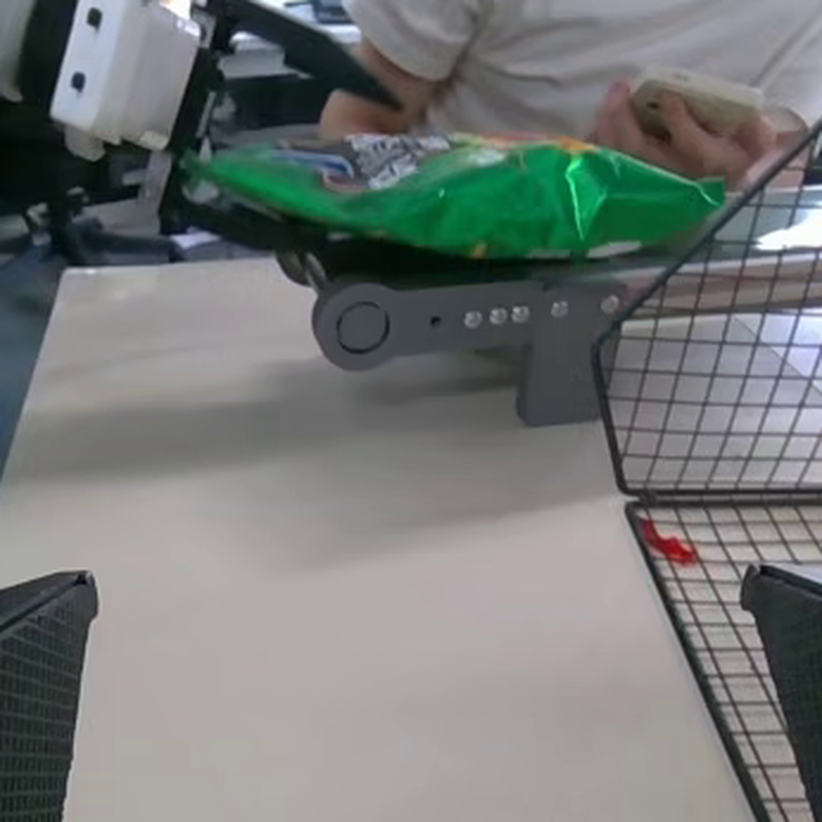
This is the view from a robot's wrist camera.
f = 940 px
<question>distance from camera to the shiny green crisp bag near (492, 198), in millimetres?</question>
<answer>~354mm.</answer>
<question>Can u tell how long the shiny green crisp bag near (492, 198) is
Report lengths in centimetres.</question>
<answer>~20.3cm.</answer>
